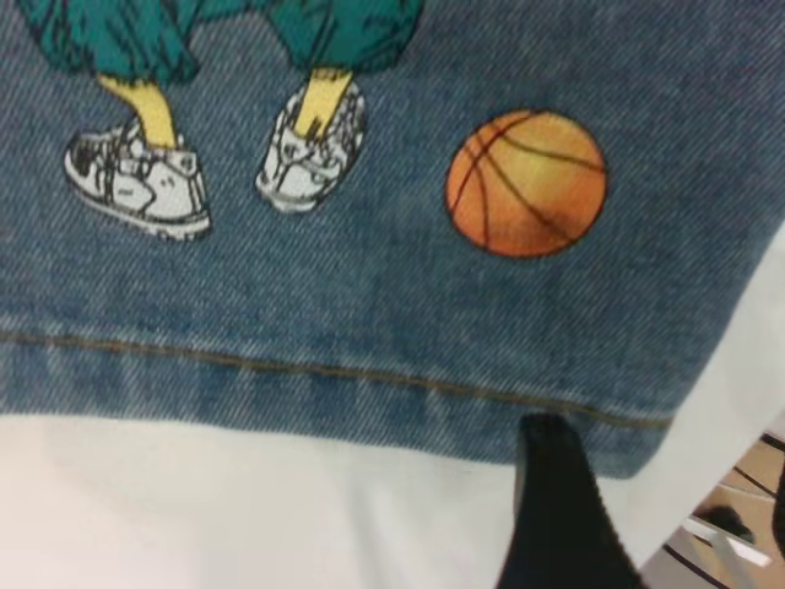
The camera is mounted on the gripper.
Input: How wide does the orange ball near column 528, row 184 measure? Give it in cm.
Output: Probably around 2.9 centimetres.
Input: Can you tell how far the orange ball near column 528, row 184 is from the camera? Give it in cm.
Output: Maybe 13.6 centimetres.
